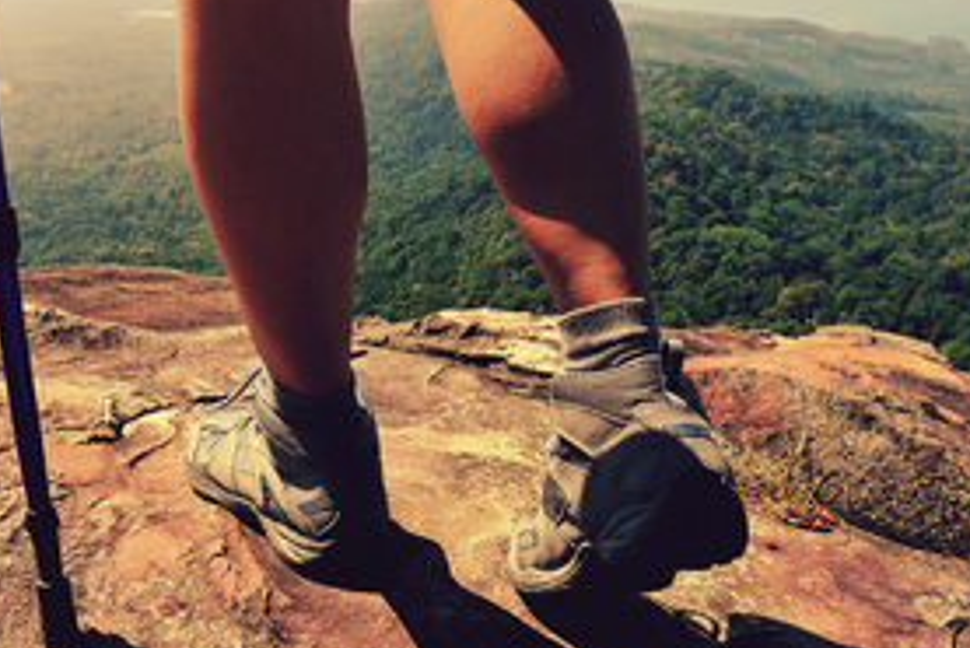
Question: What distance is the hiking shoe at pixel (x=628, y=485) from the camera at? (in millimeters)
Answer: 552 millimeters

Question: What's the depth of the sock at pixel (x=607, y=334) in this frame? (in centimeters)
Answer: 58.2 centimeters

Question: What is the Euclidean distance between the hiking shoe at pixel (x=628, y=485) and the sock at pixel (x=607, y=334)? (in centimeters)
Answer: 9.3 centimeters

